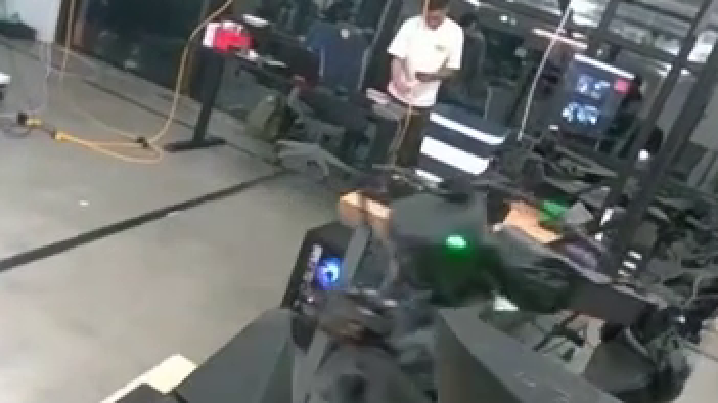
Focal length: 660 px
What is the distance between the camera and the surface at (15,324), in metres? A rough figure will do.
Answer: 2.2 meters
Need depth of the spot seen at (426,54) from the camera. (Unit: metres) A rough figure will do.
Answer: 3.9 meters
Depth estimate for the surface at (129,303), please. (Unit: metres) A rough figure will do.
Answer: 2.6 meters
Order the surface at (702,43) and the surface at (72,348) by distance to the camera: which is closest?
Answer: The surface at (72,348)
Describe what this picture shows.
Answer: A tilted, blurry view of a cluttered workspace with a grey floor, dark equipment with glowing green and blue lights in front, and someone in a white T-shirt standing farther back.
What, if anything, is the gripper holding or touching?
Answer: The gripper doesn't appear to be clearly holding anything.
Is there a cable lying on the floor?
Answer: Yes, a yellow-orange one.
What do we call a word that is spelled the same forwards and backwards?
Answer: It is called a palindrome.
